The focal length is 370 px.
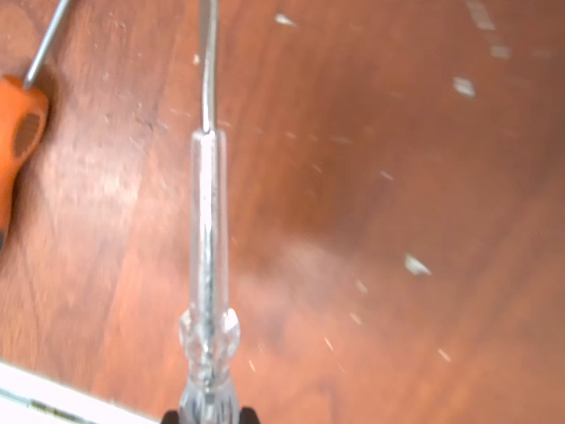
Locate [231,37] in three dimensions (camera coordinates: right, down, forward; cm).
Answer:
(-1.6, -5.0, 11.3)

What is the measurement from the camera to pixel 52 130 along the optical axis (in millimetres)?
115

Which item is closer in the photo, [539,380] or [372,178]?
[372,178]

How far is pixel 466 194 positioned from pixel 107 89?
0.399 feet

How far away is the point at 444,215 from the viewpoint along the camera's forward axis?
13.7 centimetres

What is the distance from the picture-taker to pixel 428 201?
0.135 m

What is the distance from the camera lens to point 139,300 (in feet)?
0.452

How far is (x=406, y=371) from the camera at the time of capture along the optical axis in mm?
157

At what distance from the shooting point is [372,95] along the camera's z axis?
122 mm

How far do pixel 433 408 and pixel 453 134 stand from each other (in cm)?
10.4

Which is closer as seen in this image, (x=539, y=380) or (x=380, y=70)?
(x=380, y=70)

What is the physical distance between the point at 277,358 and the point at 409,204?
0.074 m

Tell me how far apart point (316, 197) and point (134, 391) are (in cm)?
11.0

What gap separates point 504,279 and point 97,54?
6.11 inches

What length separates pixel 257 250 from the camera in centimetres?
13.5

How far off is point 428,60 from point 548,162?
0.050 metres

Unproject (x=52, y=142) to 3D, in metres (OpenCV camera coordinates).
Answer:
(-0.079, -0.022, 0.116)

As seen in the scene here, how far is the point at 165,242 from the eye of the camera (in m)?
0.131

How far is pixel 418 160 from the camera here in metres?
0.130

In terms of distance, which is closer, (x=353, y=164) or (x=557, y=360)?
(x=353, y=164)

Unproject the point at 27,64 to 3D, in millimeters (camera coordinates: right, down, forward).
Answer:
(-83, -45, 108)
